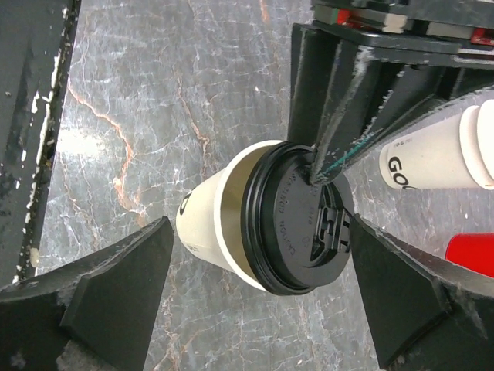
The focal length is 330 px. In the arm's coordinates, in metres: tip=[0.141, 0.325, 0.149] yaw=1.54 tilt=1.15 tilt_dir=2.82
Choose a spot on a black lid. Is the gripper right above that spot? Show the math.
Black lid: at (296, 218)
Going straight down, the gripper lands at: (220, 228)
Gap right in the picture ≈ 0.038 m
Gap up in the picture ≈ 0.006 m
Picture right, in the arm's axes = (cos(yaw), sin(yaw)) = (cos(1.54), sin(1.54)) = (0.031, 1.000)
Picture up, in the arm's axes = (-sin(yaw), cos(yaw)) = (-1.000, 0.031)
Move = gap right * picture right + gap up * picture up = 0.038 * (0.031, 1.000) + 0.006 * (-1.000, 0.031) = (-0.005, 0.038) m
Target = tip + move = (0.141, 0.325) + (-0.005, 0.038) = (0.136, 0.363) m
Length of the move = sqrt((-0.005)^2 + 0.038^2) = 0.038 m
Lined up (within 0.02 m)? 0.038 >= 0.02, so no
